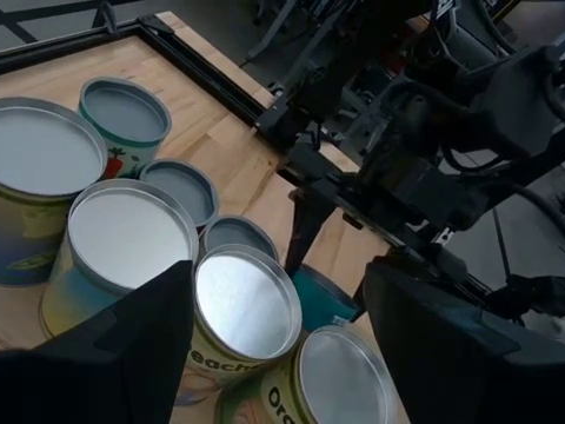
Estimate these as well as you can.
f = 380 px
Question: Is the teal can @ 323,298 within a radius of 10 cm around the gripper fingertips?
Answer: Nope

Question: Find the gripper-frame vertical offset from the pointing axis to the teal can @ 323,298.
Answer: Down 11.8 cm

